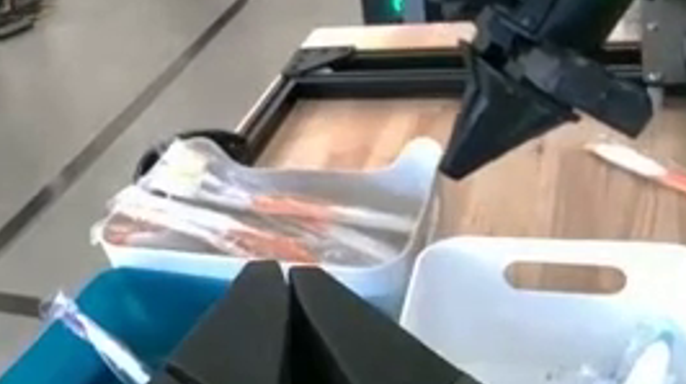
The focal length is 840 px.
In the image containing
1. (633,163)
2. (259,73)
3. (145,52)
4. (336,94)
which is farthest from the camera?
(145,52)

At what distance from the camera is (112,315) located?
0.491 metres

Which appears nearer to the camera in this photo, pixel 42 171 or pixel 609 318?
pixel 609 318

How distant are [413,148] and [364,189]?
0.043 m

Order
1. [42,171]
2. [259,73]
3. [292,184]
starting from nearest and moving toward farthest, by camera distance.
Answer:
[292,184] → [42,171] → [259,73]

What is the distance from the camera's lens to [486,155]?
497 mm

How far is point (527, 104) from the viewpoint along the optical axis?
0.476 m

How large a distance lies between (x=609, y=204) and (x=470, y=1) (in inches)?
8.18

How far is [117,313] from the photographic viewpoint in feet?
1.621

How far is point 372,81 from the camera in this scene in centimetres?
78.9

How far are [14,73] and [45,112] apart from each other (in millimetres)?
528

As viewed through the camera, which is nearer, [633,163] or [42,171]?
[633,163]

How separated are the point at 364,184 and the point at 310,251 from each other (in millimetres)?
73

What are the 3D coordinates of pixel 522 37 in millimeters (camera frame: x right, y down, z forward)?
(93, -82, 460)

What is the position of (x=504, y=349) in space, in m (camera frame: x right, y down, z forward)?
(0.083, 0.083, 0.465)

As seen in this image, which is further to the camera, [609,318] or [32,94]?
[32,94]

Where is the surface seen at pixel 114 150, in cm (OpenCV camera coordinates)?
(-74.6, -13.5, 265.4)

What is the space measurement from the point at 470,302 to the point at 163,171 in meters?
0.225

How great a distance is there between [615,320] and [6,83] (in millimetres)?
3308

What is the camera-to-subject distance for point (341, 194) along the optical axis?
57.2cm

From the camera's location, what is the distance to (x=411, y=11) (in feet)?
6.057

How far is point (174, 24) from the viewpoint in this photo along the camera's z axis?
3606 millimetres

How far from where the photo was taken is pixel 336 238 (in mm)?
538
